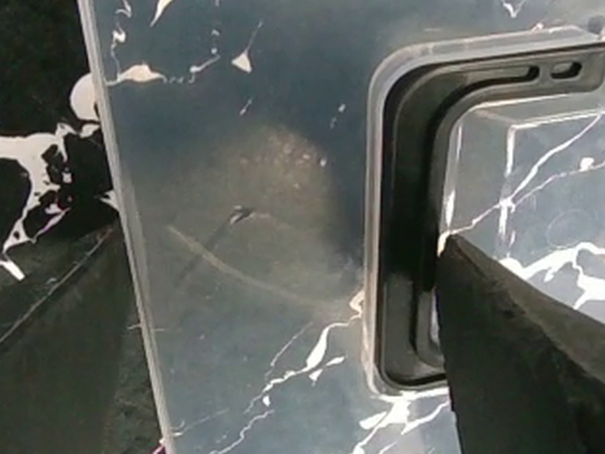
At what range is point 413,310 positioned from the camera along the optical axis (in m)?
0.181

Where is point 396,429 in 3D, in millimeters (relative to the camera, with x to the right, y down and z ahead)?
(25, 54, 211)

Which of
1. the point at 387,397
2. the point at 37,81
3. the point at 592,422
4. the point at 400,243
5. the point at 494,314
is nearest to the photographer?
the point at 592,422

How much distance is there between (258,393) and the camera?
19.0 cm

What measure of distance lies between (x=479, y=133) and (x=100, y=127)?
3.02 inches

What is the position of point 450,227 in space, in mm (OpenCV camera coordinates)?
(33, 0, 171)

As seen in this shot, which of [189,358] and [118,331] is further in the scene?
[189,358]

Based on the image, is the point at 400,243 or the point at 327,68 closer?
the point at 327,68

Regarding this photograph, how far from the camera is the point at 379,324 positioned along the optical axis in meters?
0.183

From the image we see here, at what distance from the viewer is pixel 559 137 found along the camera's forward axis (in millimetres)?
163

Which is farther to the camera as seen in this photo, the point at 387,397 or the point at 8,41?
the point at 387,397

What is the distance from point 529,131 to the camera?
0.524 feet

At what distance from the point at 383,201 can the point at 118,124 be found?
0.058 meters

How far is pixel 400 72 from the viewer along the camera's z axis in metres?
0.144

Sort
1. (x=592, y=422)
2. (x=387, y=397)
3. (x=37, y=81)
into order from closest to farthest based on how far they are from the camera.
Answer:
(x=592, y=422) < (x=37, y=81) < (x=387, y=397)

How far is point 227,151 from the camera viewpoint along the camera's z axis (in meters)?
0.147

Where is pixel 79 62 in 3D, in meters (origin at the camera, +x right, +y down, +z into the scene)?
(-0.039, -0.029, 0.130)

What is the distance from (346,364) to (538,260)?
0.053m

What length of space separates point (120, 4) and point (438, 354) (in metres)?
0.117

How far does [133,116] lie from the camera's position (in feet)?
0.454

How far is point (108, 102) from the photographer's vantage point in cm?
13.6

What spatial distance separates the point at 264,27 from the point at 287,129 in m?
0.022

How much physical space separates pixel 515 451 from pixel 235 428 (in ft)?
0.354
